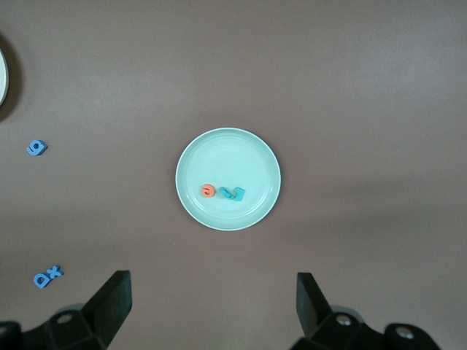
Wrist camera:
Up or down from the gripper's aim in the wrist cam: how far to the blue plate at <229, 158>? up by 49 millimeters
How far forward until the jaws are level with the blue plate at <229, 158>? 390 millimeters
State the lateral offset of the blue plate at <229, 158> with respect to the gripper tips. right by 3 millimeters
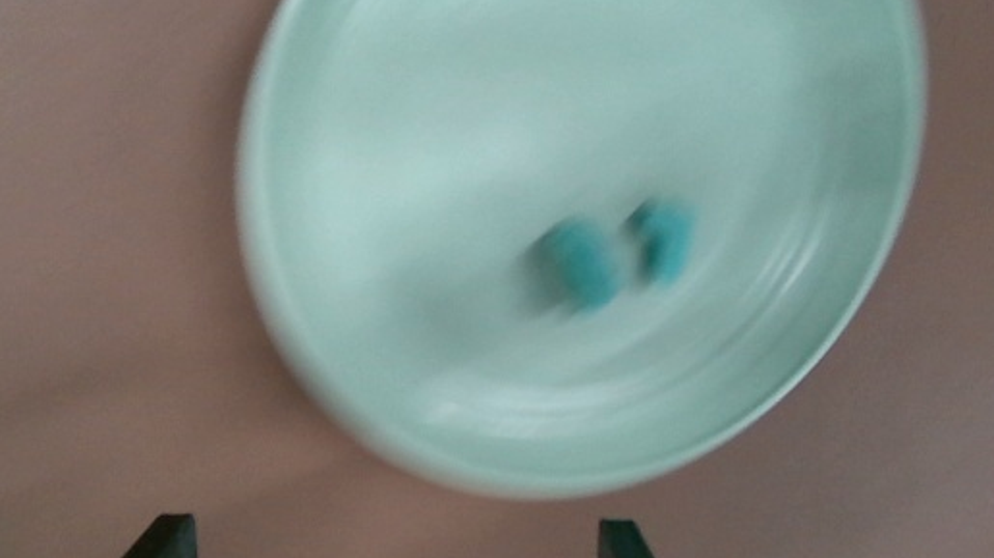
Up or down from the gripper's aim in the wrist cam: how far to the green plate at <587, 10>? up by 127 millimeters
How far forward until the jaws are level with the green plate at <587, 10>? 62 millimeters
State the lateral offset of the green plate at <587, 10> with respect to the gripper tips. right by 50 millimeters
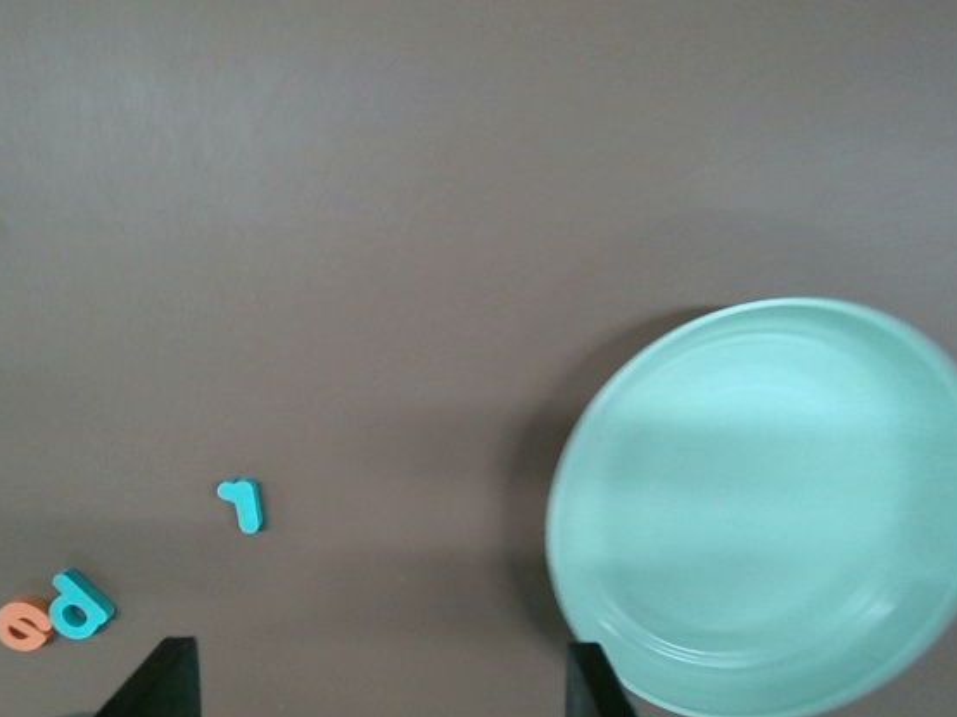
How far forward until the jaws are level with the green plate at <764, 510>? 150 millimeters
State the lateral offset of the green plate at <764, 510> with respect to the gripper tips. right by 169 millimeters
